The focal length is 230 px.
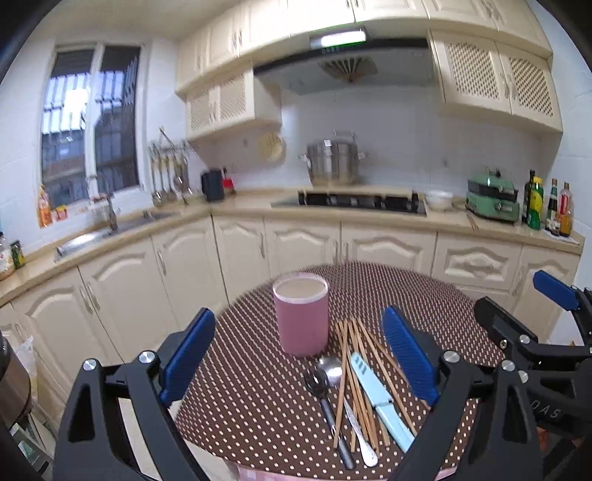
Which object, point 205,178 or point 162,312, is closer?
point 162,312

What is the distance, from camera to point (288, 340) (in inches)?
12.78

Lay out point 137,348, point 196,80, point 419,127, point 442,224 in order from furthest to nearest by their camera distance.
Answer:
point 196,80 > point 419,127 > point 137,348 > point 442,224

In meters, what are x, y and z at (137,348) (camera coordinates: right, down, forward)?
(-0.837, 0.529, 0.887)

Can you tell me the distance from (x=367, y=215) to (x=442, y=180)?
0.673 meters

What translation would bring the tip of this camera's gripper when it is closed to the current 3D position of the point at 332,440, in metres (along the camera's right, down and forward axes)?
(0.040, 0.184, 0.056)

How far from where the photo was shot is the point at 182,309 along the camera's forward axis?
1171 mm

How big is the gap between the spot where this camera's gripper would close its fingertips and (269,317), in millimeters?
321

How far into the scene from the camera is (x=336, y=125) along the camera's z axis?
131.0 centimetres

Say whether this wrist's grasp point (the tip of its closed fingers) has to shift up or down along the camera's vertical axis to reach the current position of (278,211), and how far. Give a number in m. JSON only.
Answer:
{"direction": "up", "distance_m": 0.203}

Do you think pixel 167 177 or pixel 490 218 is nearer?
pixel 490 218

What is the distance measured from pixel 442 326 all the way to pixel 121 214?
5.752ft

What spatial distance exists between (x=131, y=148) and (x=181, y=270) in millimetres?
1065

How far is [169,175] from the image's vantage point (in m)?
1.508

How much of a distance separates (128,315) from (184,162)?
1.271 m

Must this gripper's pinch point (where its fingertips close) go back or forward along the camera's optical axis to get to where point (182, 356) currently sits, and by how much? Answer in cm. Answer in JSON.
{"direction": "back", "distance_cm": 5.6}

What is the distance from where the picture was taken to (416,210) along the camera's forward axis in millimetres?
895

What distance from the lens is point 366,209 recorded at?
962mm

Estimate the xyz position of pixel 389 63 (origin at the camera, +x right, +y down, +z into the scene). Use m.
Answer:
(0.455, -0.913, 0.786)

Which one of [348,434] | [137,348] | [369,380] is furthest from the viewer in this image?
[137,348]

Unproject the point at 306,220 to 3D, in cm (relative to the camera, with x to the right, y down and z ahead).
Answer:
(3.9, -12.1, 100.7)

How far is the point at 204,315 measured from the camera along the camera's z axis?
0.103 metres

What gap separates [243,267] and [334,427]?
1170 millimetres

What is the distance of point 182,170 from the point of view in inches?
62.99

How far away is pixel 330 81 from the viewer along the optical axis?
110.9cm

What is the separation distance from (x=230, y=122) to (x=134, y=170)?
31.98 inches
